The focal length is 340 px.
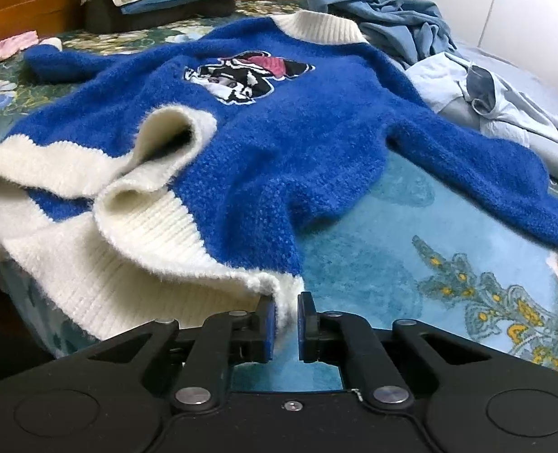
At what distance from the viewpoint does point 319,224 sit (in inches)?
9.79

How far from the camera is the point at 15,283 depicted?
181 millimetres

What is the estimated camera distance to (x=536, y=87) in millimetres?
843

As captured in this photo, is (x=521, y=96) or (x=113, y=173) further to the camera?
(x=521, y=96)

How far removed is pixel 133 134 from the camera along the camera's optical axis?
262mm

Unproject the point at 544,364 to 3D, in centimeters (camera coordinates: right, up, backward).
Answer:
(18.4, -10.0, -16.7)

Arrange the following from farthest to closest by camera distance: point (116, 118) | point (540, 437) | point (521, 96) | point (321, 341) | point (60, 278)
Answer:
point (521, 96)
point (116, 118)
point (60, 278)
point (321, 341)
point (540, 437)

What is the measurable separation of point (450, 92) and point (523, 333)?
0.420 metres

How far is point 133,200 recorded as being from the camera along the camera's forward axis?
17.0 centimetres

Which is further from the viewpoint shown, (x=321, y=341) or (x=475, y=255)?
(x=475, y=255)

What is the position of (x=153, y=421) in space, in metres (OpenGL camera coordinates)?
(-0.022, -0.033, -0.048)

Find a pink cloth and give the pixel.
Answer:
[11, 44]

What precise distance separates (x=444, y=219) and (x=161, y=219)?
23.2cm

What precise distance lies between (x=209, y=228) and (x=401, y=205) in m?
0.174

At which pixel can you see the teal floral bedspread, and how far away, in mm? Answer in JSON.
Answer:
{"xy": [426, 275], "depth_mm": 222}

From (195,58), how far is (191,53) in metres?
0.010

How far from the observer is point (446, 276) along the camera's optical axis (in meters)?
0.224

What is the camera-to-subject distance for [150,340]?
7.9 cm

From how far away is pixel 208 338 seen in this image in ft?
0.265
